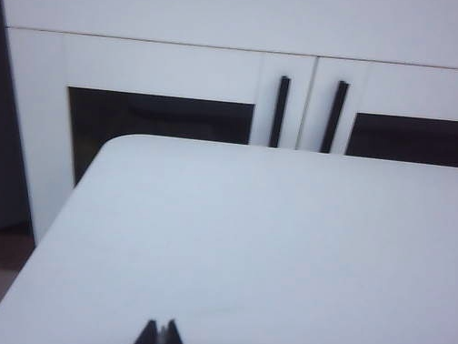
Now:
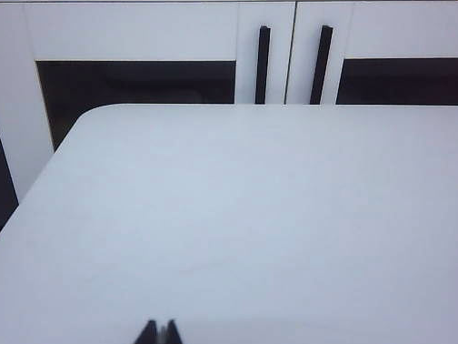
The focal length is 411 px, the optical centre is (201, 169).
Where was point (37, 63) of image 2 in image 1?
[69, 88]
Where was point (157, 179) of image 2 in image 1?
[176, 216]
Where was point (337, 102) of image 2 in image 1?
[347, 151]
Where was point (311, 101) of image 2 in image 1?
[322, 148]
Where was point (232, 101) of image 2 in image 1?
[247, 140]
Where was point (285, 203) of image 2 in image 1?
[294, 252]
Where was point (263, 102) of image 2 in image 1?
[277, 144]
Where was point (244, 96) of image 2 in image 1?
[260, 137]
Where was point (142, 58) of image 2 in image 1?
[167, 93]
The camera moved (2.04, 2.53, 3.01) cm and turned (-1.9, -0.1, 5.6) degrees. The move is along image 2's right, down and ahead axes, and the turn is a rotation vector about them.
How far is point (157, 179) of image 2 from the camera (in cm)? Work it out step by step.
Match in image 1: (176, 216)
Lens distortion: small
Without the rotation = (176, 216) rotated by (1.9, 0.1, -5.6) degrees = (181, 204)
Disparity in y = 204 - 179 = 25 px
Pixels from centre = 204 - 169 = 35 px
Depth = (focal length * move down - pixels from centre * move ahead) / disparity = (411 * 2.53 - 35 * 3.01) / 25 = (1039.83 - 105.35) / 25 = 934.48 / 25 = 37.4 cm
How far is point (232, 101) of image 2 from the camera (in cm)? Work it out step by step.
Match in image 1: (247, 140)
Lens distortion: small
Without the rotation = (247, 140) rotated by (1.9, 0.1, -5.6) degrees = (244, 122)
Disparity in y = 122 - 101 = 21 px
Pixels from centre = 122 - 169 = -47 px
Depth = (focal length * move down - pixels from centre * move ahead) / disparity = (411 * 2.53 - (-47) * 3.01) / 21 = (1039.83 - (-141.47)) / 21 = 1181.3 / 21 = 56.3 cm
